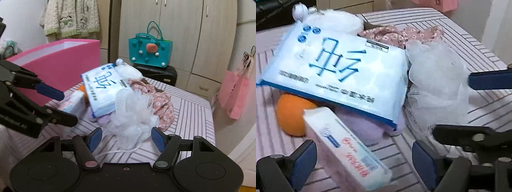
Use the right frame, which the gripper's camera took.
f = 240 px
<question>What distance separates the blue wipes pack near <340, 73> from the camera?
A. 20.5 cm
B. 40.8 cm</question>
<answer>A</answer>
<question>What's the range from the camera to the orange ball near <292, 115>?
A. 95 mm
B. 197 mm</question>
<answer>B</answer>
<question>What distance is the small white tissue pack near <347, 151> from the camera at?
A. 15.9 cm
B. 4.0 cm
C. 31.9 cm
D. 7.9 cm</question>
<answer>A</answer>
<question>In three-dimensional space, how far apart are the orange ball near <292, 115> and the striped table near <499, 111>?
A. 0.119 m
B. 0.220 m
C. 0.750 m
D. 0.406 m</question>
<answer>B</answer>
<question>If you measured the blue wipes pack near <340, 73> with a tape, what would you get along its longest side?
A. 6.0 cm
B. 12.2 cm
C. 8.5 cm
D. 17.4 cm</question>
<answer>B</answer>
